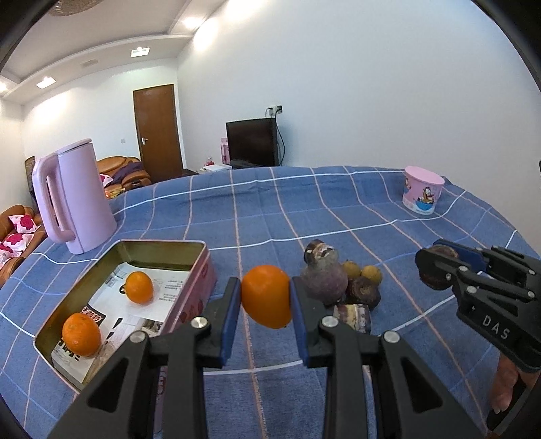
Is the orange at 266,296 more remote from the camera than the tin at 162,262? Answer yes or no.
No.
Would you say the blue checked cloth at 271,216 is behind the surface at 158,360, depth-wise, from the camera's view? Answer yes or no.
Yes.
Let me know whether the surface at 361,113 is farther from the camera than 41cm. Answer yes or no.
Yes.
